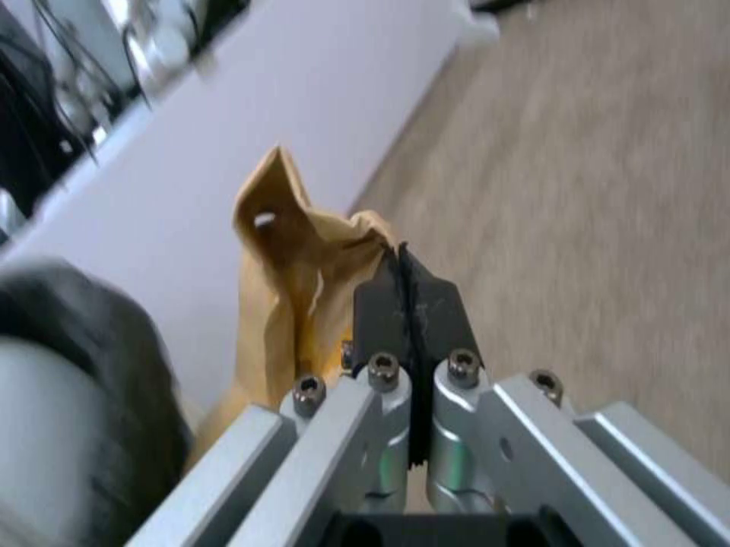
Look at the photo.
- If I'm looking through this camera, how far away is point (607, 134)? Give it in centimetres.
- 68.0 cm
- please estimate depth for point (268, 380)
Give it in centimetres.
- 18.0 cm
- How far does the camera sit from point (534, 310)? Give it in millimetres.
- 558 mm
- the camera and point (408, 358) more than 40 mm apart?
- yep
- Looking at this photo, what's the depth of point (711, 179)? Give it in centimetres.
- 53.1 cm
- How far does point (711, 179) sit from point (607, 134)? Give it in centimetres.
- 18.1 cm
